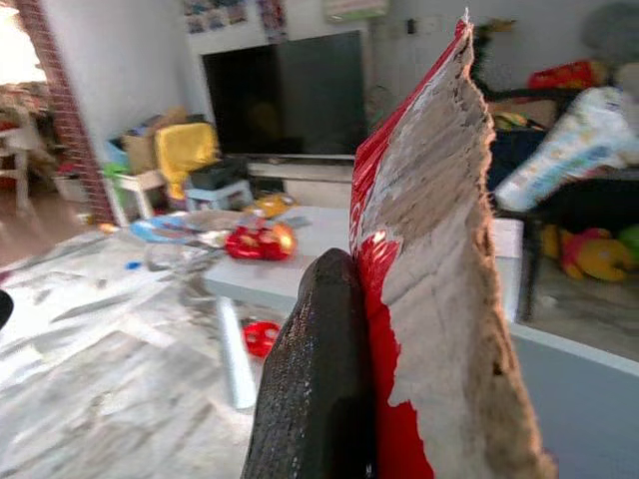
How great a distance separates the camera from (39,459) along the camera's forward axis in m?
1.153

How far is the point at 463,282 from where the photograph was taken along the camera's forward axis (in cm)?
6.4

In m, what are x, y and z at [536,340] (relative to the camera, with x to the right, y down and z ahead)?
(0.243, 0.119, 0.450)

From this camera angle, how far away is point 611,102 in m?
1.148

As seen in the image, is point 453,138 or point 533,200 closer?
point 453,138

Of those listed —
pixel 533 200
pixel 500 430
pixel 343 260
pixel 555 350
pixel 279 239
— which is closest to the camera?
pixel 500 430

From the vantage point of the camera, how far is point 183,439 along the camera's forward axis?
1155 mm

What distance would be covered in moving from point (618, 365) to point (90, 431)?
4.439ft

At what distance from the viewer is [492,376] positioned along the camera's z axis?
0.193 ft

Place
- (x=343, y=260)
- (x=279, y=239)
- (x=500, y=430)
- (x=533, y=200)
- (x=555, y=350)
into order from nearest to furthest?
(x=500, y=430) < (x=343, y=260) < (x=555, y=350) < (x=279, y=239) < (x=533, y=200)

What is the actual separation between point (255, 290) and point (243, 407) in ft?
1.510

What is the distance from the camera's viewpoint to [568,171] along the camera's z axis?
3.917 ft

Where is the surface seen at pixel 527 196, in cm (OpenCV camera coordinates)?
(65.8, -11.9, 127.3)

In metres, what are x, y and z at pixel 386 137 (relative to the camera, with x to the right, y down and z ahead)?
(0.018, -0.026, 0.109)

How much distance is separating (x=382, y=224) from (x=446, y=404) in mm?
34

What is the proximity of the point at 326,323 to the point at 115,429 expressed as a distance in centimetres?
141.7

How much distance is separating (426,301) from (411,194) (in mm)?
22

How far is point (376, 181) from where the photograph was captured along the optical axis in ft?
0.325

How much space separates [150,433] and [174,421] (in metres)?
0.070

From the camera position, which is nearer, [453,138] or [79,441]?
[453,138]

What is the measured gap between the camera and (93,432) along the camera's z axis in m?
1.210

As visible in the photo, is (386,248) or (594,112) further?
(594,112)

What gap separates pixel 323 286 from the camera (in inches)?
2.90
